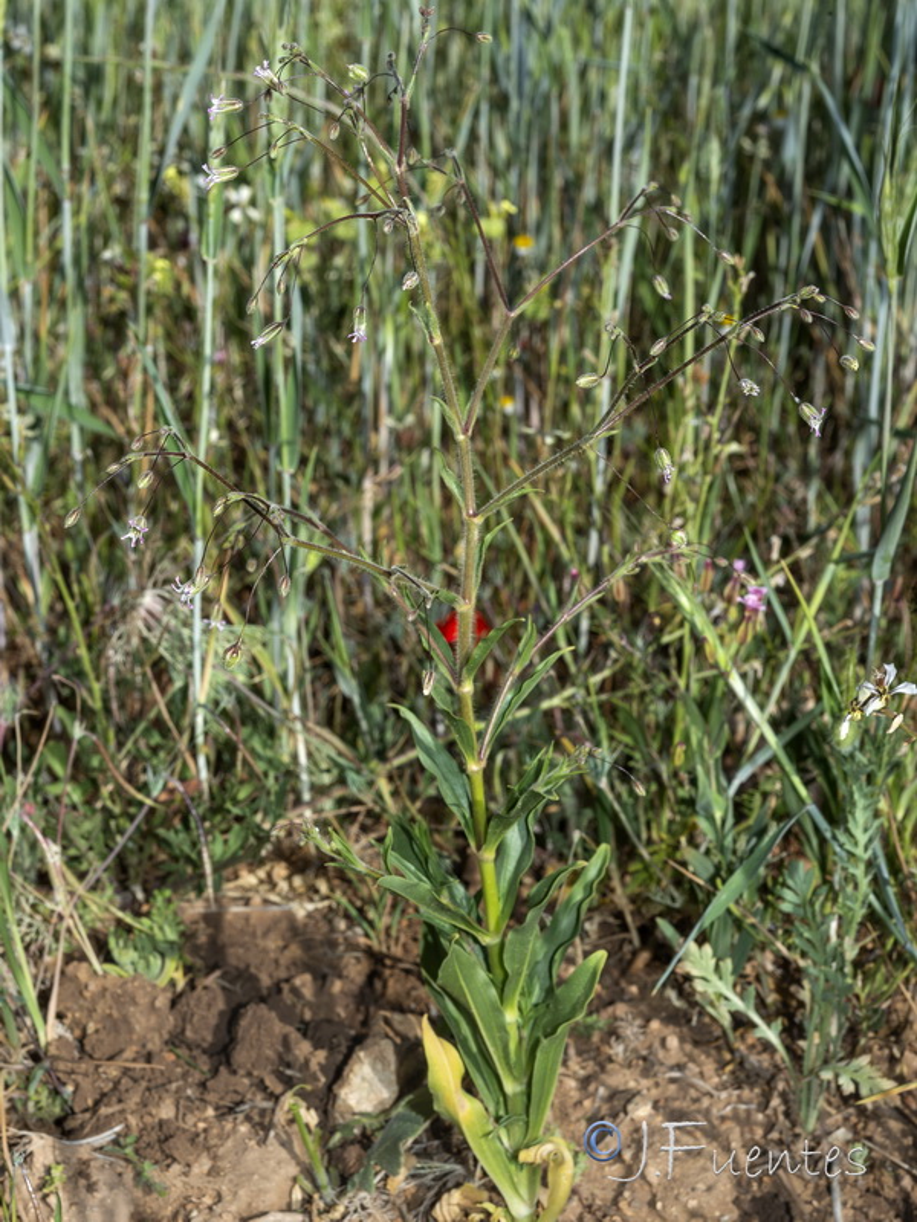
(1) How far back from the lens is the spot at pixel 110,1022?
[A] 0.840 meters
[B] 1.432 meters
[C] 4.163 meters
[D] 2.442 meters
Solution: [A]
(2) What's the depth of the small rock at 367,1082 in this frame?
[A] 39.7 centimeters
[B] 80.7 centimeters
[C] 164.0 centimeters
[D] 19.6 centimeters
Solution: [B]
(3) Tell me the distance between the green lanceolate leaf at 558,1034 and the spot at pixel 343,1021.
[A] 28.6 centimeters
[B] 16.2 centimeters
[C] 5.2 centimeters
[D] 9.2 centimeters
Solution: [B]
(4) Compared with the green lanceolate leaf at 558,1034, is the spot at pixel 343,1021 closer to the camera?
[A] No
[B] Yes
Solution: [A]
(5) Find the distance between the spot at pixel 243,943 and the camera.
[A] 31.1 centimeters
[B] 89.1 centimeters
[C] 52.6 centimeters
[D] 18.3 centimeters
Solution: [B]
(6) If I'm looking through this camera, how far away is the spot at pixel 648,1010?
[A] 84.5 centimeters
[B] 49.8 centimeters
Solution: [A]
